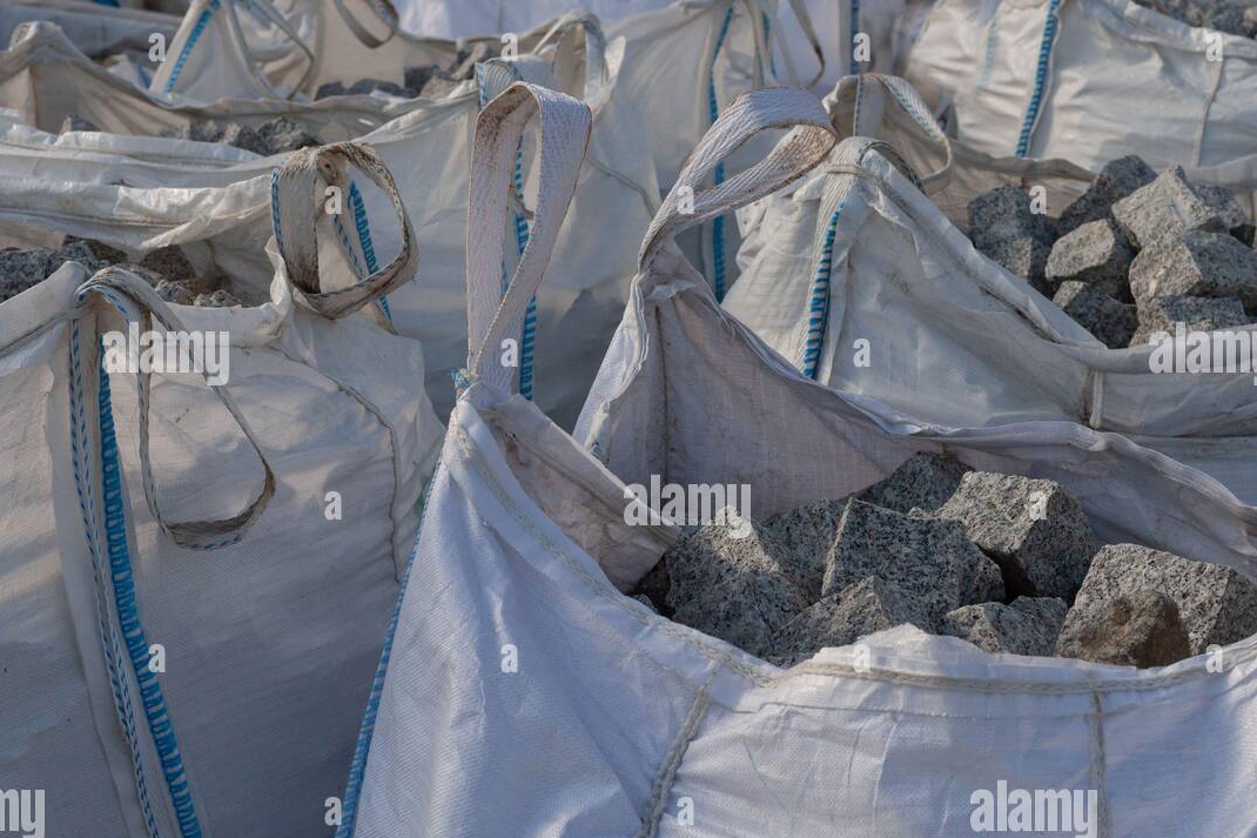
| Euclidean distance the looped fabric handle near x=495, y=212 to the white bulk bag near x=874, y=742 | 0.60 m |
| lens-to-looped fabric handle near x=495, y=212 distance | 2.19 m |
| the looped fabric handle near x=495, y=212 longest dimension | 0.26 m |
